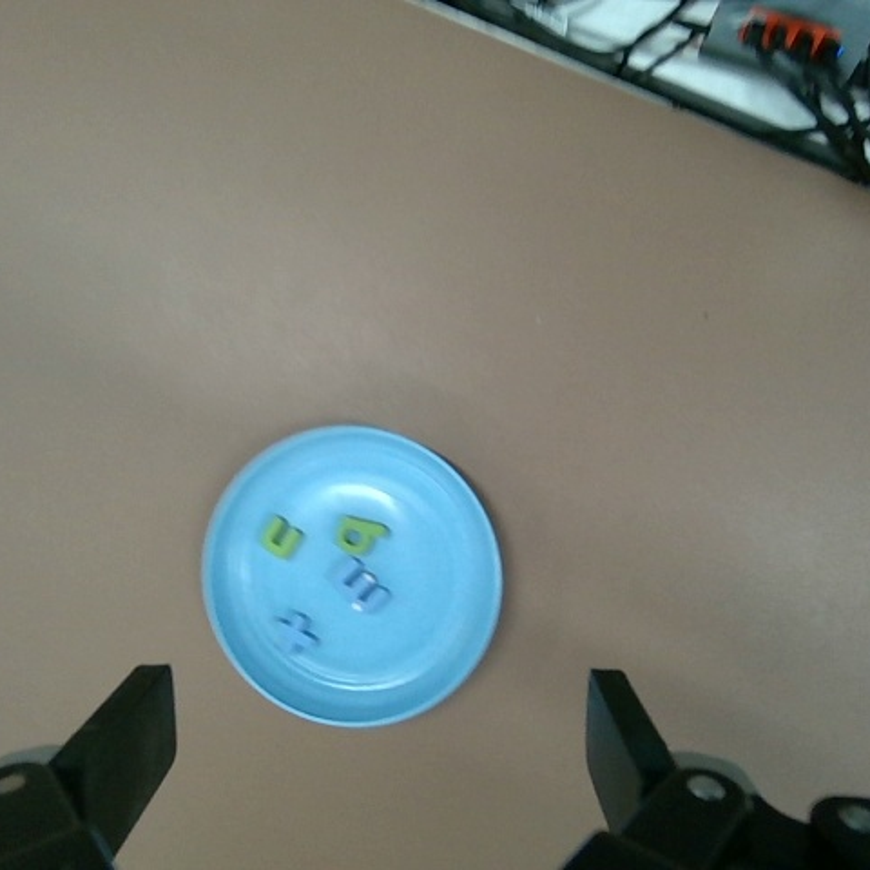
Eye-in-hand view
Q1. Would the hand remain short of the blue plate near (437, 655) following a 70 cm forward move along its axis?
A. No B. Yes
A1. A.

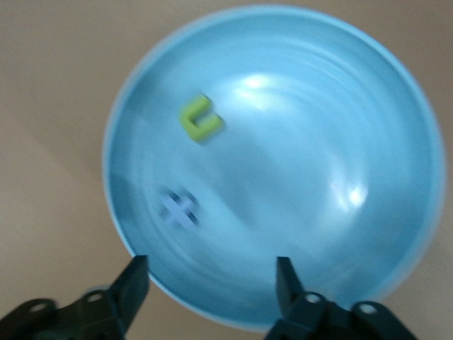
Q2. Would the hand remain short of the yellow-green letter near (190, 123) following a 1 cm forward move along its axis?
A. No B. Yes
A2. B.

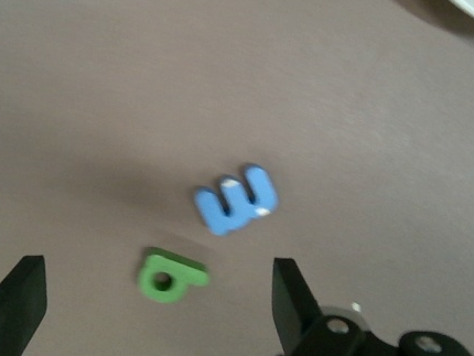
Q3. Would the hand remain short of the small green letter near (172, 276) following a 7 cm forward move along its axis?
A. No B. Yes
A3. A.

